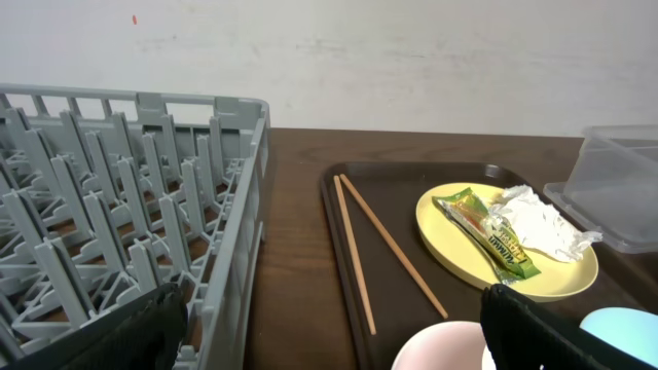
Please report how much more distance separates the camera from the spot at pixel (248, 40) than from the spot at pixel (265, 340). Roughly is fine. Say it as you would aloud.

Two hundred sixty-five millimetres

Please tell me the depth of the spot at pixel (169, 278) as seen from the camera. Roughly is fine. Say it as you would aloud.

Two hundred seventy-eight millimetres

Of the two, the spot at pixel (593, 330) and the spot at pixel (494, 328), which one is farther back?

The spot at pixel (593, 330)

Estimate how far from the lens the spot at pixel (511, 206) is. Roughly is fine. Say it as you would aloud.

Three hundred eighty-four millimetres

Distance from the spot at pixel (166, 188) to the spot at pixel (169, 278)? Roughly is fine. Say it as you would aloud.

One hundred twenty-one millimetres

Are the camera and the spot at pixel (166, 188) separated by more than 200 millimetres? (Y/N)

Y

